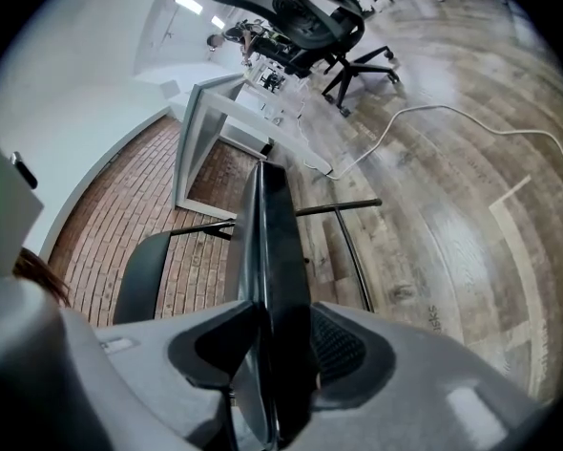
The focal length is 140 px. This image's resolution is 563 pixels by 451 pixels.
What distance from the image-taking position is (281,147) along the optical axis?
5.039 feet

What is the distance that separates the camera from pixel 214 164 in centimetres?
132.0

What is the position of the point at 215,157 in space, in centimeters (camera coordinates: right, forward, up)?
(-70.5, 137.7, 72.9)

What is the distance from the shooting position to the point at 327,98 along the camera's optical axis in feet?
3.105

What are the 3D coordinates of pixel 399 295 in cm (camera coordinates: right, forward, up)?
(36.5, 34.2, -21.6)

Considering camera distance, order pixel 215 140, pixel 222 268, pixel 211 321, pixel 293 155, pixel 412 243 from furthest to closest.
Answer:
pixel 215 140 > pixel 293 155 > pixel 222 268 > pixel 412 243 > pixel 211 321

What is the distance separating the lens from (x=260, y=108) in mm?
2871

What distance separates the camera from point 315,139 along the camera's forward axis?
3.275 ft

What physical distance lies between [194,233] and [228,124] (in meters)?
1.433

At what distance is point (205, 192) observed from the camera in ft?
3.642

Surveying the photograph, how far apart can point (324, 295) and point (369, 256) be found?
0.258 meters

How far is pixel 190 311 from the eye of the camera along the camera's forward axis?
0.656m

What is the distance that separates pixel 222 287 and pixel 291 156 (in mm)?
1209

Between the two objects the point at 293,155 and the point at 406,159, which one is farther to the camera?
the point at 293,155

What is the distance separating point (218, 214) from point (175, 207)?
1.039 ft

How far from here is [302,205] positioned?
0.900 meters

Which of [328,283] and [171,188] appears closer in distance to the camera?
[328,283]
